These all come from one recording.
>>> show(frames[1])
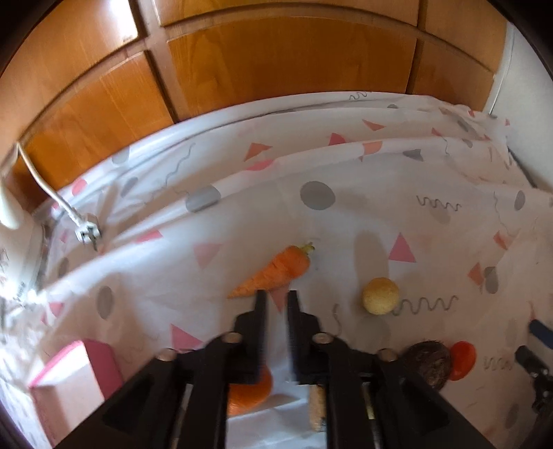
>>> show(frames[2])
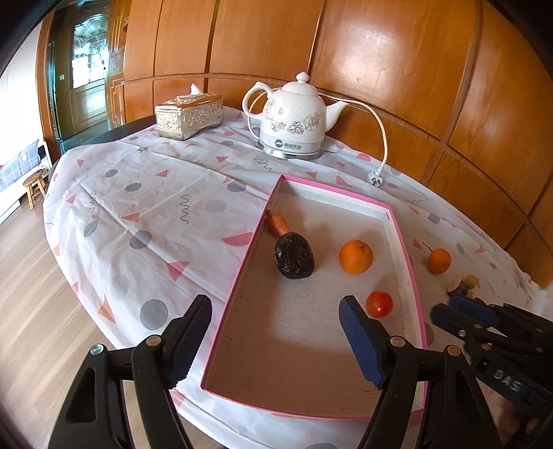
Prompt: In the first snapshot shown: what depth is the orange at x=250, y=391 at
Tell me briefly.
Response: Looks like 3.5 in.

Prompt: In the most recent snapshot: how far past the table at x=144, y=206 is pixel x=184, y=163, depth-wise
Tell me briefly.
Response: 4.0 in behind.

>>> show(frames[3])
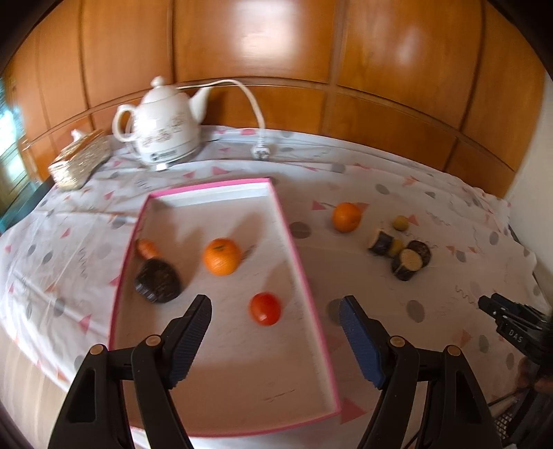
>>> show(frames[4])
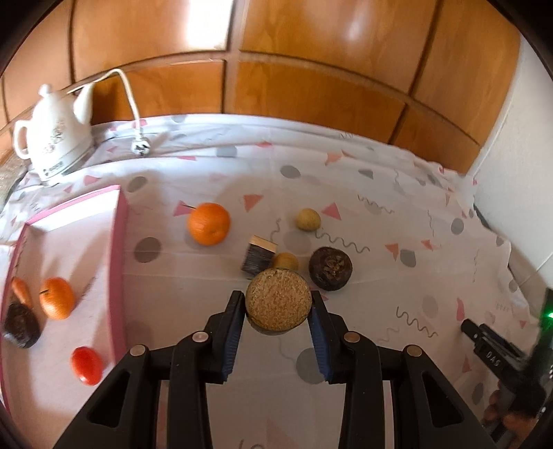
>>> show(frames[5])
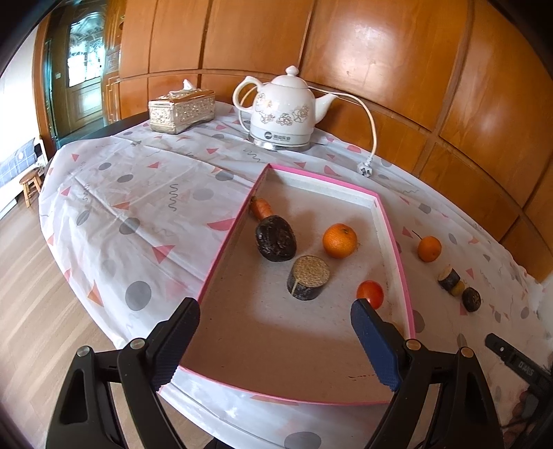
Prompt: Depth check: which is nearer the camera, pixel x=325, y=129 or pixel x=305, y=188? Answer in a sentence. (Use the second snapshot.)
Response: The closer one is pixel x=305, y=188.

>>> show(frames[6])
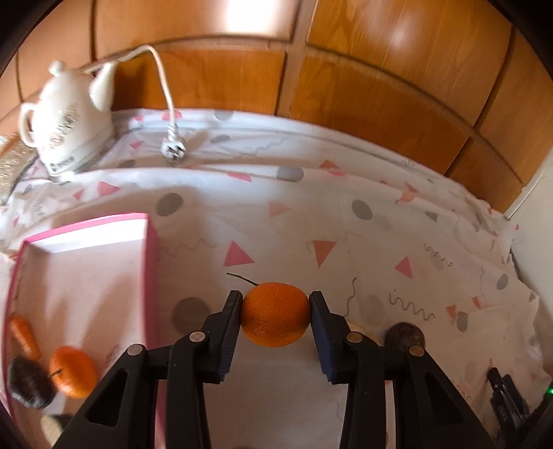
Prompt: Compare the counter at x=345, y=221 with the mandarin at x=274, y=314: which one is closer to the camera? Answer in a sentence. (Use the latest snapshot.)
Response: The mandarin is nearer.

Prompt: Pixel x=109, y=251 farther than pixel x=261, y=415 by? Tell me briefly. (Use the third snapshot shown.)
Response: 4.2 in farther.

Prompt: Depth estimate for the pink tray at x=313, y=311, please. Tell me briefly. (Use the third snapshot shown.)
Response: Close to 6.7 in.

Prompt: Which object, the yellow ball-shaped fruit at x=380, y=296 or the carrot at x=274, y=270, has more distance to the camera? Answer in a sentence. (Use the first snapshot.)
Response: The carrot is the more distant one.

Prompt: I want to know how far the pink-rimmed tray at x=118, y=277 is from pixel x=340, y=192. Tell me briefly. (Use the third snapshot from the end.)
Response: roughly 11.6 in

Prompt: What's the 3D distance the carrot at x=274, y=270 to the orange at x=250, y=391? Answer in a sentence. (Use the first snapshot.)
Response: They're about 3.1 in apart.

